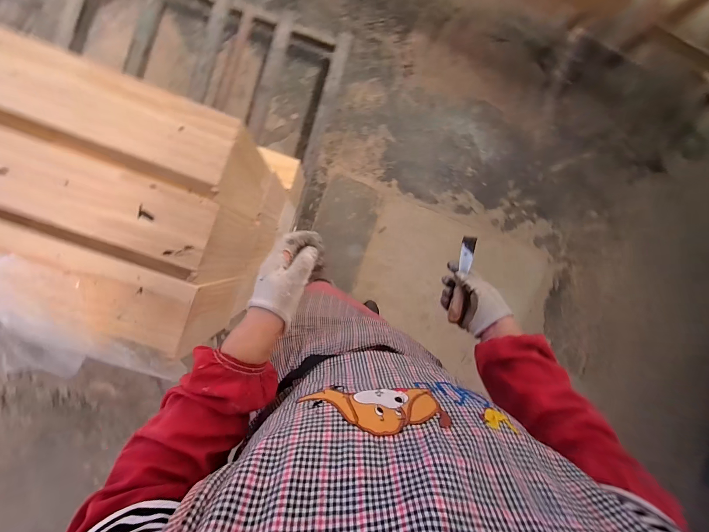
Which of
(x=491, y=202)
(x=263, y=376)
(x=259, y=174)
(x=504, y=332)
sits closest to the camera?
(x=263, y=376)

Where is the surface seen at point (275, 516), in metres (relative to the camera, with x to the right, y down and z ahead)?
(-0.046, 0.146, 0.176)

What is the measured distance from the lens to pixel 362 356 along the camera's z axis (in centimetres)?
36.4

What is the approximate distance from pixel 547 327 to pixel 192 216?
1.882 meters

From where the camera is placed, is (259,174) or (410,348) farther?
(259,174)

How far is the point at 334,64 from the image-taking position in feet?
4.220

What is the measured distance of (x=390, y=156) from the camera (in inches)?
58.59

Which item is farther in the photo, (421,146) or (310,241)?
(421,146)

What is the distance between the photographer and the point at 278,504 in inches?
7.13

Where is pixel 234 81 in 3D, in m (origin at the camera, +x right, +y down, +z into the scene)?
(-0.528, -0.809, 1.318)

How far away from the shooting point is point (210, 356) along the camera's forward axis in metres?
0.319

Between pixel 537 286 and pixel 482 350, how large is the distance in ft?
4.756

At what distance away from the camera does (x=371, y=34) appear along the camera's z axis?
4.753 feet

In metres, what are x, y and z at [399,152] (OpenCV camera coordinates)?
(0.219, -0.559, 1.473)

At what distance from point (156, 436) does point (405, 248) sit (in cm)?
128.7

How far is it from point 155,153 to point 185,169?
0.043m

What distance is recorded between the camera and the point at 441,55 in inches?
62.28

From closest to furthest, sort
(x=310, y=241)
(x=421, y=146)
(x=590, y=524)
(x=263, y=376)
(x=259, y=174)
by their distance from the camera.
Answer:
1. (x=590, y=524)
2. (x=263, y=376)
3. (x=310, y=241)
4. (x=259, y=174)
5. (x=421, y=146)

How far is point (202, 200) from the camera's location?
1.337ft

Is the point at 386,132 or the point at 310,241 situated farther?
the point at 386,132

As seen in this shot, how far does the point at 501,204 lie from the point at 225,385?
165.0 centimetres

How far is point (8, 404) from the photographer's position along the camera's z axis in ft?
4.187

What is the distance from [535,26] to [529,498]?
2.170 m
